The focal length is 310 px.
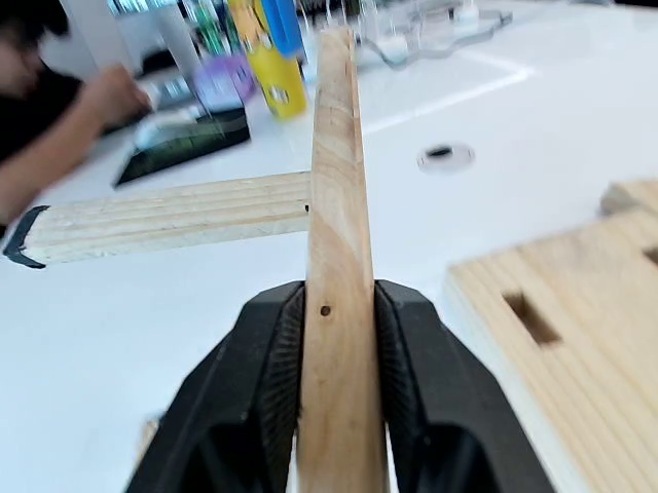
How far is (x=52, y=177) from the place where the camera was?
1.934 feet

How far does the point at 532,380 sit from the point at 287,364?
126mm

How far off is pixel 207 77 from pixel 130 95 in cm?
18.7

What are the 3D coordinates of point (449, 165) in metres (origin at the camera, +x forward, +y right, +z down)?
(0.337, 0.123, -0.111)

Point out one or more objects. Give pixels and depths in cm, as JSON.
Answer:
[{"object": "leg", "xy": [338, 195], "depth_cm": 11.3}, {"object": "crossbar", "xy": [166, 215], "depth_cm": 13.2}]

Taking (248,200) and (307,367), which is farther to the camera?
(248,200)

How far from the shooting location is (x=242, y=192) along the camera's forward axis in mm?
135

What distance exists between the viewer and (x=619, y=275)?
0.168 m

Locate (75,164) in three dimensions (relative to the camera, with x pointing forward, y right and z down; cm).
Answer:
(62.4, -52.1, -20.9)

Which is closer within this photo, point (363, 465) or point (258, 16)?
point (363, 465)

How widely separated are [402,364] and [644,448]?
126 mm

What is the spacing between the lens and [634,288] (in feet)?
0.529

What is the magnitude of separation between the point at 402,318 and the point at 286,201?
3.24 inches

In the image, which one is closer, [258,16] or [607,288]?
[607,288]

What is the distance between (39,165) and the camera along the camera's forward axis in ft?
1.874

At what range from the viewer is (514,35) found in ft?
1.963

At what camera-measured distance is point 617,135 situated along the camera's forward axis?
308 mm

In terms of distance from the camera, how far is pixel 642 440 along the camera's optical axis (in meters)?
0.116
